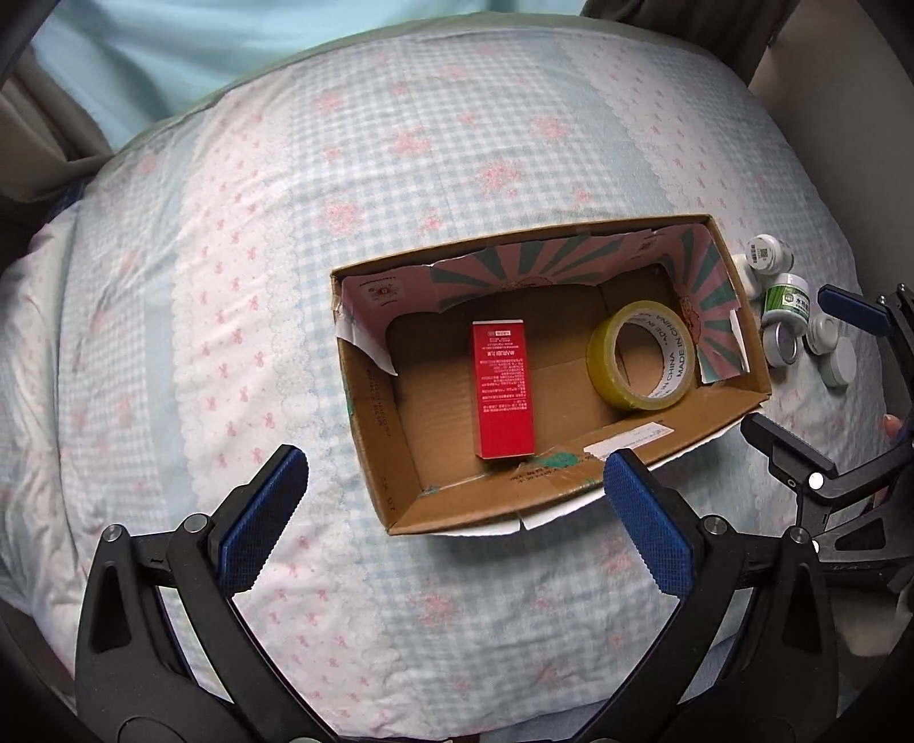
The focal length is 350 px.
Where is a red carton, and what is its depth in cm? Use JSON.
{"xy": [500, 347], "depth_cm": 26.8}
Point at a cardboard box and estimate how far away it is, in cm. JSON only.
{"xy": [427, 478], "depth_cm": 28.4}
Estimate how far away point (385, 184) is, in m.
0.339
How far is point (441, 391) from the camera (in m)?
0.298
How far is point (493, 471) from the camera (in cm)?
27.7
